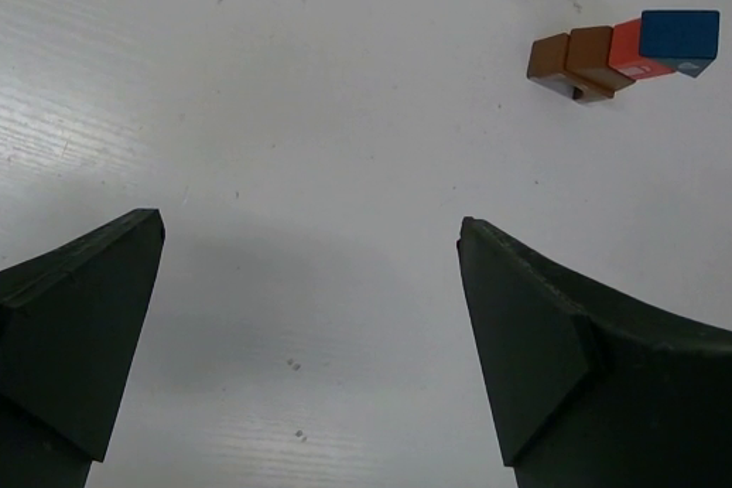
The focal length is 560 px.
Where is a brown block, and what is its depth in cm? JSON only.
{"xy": [591, 44], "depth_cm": 37.2}
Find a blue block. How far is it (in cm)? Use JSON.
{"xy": [679, 38], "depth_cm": 32.5}
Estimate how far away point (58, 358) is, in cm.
9.5
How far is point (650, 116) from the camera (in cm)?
46.4
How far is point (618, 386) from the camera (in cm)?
6.8
